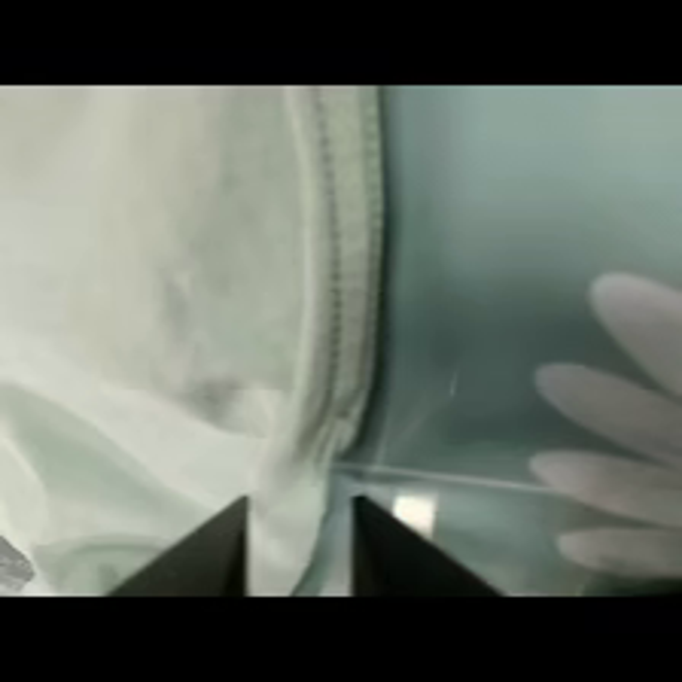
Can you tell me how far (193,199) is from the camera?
15.7cm

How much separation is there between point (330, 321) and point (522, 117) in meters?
0.06

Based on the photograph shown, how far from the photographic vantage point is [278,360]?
0.17 metres

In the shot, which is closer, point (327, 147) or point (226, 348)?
point (327, 147)

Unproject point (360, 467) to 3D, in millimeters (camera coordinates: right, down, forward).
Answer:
(18, 24, 189)

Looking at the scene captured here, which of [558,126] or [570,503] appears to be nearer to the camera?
[558,126]

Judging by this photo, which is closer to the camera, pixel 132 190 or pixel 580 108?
pixel 580 108

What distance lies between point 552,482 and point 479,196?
7.2 cm

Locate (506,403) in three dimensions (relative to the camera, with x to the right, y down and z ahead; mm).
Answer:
(46, 5, 151)

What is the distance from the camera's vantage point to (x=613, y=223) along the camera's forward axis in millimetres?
115

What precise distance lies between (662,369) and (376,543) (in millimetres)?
72

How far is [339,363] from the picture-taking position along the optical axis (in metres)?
0.16

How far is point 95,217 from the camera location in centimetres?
17.9

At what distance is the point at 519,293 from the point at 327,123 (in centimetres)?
4.8

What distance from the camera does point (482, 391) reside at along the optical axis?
152mm

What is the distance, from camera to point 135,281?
185 mm

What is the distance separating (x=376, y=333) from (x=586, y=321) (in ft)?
0.15

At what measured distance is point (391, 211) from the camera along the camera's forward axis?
0.444 feet

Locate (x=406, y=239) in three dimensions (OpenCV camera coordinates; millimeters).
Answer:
(22, -28, 138)

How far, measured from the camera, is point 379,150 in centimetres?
12.8

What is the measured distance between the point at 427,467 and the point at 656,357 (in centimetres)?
6.6
